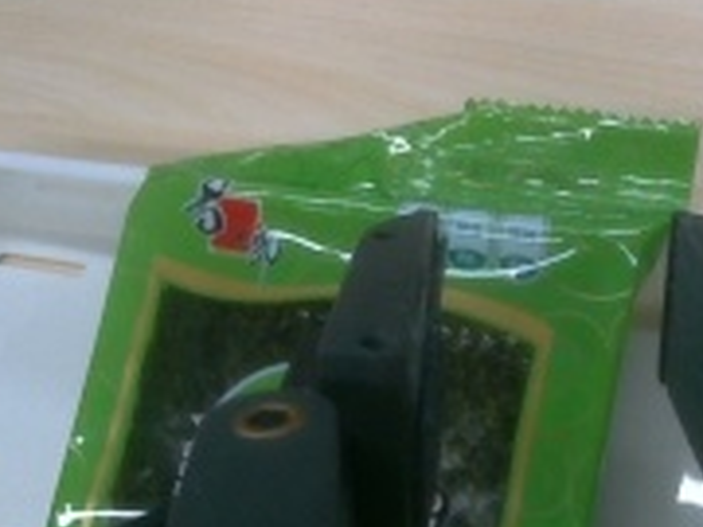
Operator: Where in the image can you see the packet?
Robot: <548, 169>
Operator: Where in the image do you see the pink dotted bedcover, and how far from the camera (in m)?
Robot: Not in frame.
